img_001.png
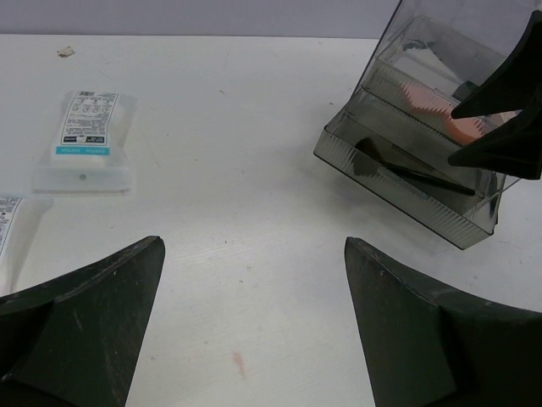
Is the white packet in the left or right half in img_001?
left

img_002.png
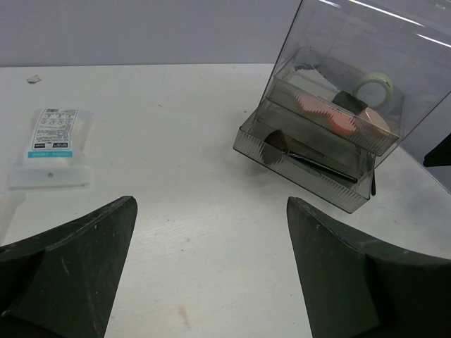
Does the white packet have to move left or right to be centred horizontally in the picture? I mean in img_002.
right

